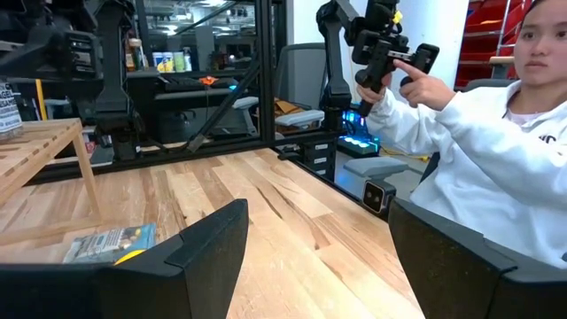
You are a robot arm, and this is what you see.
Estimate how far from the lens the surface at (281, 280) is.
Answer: About 13.4 in.
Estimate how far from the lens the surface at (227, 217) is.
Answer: About 3.4 in.
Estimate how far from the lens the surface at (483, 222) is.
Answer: About 20.6 in.
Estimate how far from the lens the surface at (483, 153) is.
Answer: About 18.0 in.
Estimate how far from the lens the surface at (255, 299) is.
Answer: About 12.4 in.
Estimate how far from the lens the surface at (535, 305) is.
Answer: About 1.8 in.
